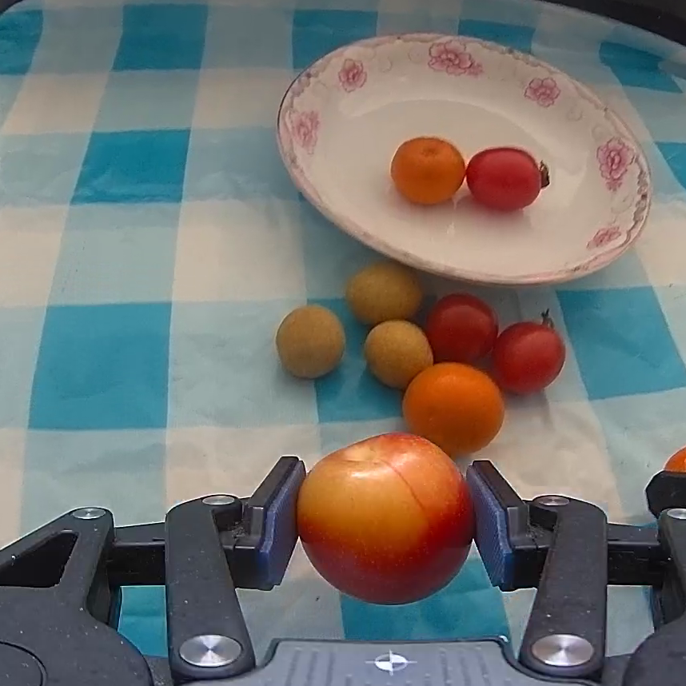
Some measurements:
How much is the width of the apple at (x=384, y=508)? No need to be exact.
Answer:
4 cm
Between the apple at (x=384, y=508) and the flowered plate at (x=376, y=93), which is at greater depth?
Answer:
the flowered plate
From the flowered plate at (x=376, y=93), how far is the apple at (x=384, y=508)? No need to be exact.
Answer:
25 cm
